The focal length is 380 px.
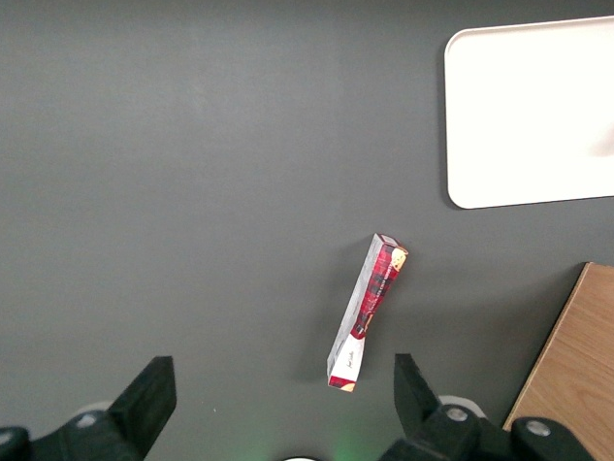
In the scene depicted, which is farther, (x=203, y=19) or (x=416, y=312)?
(x=416, y=312)

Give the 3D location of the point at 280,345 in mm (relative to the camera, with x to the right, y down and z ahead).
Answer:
(-45, 198, 641)

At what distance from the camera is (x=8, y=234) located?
1.992 feet

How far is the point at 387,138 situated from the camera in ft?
1.93

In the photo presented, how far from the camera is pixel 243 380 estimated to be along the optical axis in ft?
2.14

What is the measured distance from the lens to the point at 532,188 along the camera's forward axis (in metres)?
0.60

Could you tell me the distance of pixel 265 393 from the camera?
0.66 meters

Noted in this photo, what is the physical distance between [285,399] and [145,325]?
0.900 feet

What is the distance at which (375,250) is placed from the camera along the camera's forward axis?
561 mm

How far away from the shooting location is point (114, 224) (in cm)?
60.6

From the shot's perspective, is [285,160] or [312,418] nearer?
[285,160]

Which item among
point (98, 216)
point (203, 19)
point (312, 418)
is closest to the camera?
point (203, 19)

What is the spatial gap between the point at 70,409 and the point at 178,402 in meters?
0.19

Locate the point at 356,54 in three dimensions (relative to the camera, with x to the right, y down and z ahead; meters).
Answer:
(0.075, -0.265, 0.569)

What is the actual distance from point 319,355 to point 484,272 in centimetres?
31.2

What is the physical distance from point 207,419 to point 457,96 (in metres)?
0.69

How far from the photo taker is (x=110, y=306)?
628 millimetres

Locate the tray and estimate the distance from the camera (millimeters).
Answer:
[530,115], 583 millimeters
